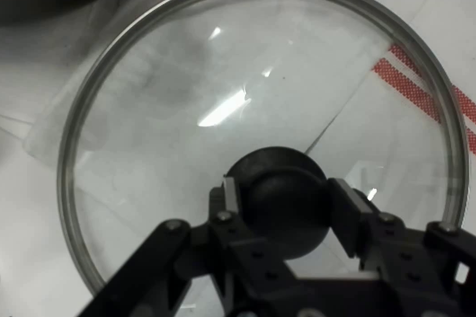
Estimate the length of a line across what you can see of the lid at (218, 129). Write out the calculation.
True span: about 24.2 cm
Endpoints: (59, 159), (450, 86)
Span in the image = sqrt((450 - 59)^2 + (159 - 86)^2) = 398 px
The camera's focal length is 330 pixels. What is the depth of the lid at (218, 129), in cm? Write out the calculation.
Distance = focal length * true span / span in the image = 330 * 24.2 / 398 = 20.1 cm
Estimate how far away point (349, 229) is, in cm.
14.0
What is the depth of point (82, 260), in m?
0.208
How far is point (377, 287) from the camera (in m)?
0.094
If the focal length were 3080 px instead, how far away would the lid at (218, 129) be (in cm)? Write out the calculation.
Distance = focal length * true span / span in the image = 3080 * 24.2 / 398 = 187.3 cm
